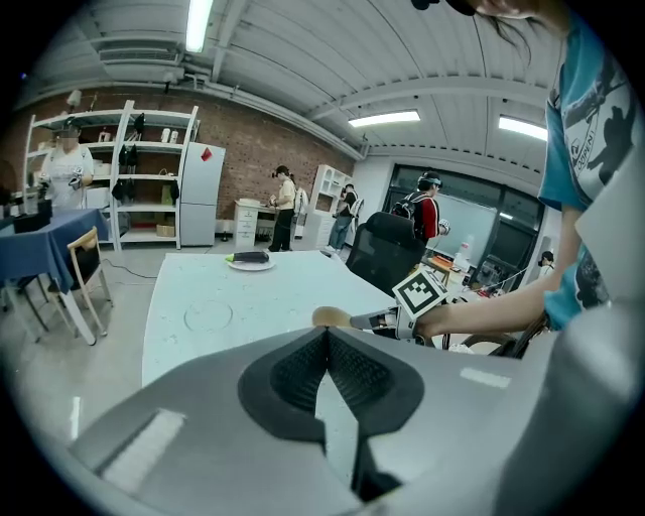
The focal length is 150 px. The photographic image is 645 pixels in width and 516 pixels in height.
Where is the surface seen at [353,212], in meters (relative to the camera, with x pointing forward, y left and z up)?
(3.199, -0.612, 0.906)

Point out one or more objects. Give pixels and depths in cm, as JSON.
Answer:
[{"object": "plate", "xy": [250, 266], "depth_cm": 50.1}, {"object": "bowl", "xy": [331, 318], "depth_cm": 29.8}]

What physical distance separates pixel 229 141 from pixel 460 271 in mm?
4292

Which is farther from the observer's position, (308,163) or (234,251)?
(308,163)

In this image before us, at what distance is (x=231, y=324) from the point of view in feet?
0.91

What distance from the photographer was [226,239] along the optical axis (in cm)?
246.6

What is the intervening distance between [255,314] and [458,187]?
13.875 feet

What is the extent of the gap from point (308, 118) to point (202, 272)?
11.623ft

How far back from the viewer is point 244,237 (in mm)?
2445

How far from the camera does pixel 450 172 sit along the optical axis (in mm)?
2660

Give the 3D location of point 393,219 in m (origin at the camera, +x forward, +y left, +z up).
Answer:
(0.964, -0.463, 0.235)

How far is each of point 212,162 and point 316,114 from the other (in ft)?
7.00

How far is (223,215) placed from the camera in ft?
8.22

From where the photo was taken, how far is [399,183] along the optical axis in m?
3.56

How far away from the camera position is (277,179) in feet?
9.60

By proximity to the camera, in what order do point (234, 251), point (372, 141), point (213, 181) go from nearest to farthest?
point (213, 181), point (234, 251), point (372, 141)

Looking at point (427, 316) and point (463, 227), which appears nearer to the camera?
point (427, 316)

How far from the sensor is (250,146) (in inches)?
90.86
